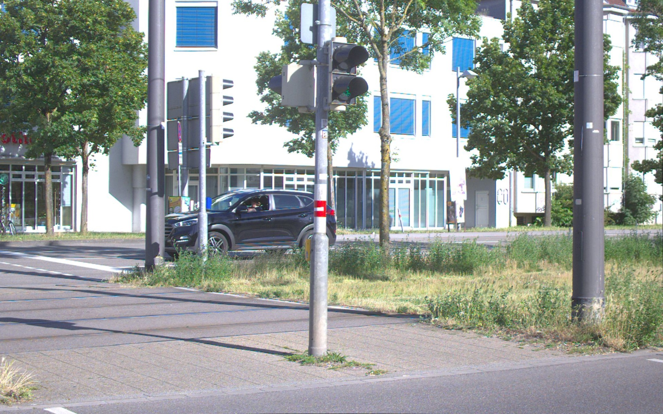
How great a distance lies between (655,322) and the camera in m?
11.6

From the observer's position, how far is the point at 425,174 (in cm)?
5768

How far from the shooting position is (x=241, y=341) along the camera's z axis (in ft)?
38.4

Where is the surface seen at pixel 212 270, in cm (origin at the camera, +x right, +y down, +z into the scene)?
(-188, 109, 1902)

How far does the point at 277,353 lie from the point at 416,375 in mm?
1525

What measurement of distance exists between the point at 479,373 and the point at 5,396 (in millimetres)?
3999

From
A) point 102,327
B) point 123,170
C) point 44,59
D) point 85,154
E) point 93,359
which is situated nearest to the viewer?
point 93,359

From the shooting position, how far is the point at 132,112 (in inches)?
1690

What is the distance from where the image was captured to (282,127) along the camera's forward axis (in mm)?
51297

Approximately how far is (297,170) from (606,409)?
4430 centimetres

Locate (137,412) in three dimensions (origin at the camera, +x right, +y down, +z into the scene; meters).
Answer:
(-1.31, 1.42, 8.04)

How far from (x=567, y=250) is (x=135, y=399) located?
16.1m

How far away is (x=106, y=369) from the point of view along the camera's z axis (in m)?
9.96

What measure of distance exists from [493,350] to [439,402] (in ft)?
9.92

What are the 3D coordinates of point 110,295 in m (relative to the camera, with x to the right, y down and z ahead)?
(-3.17, 1.33, 17.12)

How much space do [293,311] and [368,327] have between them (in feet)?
7.25

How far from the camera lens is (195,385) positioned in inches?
363

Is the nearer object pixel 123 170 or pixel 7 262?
pixel 7 262

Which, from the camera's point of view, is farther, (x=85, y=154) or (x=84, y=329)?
(x=85, y=154)

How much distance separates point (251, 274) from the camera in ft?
64.4

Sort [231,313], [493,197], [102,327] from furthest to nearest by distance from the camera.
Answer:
[493,197] > [231,313] > [102,327]

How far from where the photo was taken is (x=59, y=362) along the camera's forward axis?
1017 centimetres
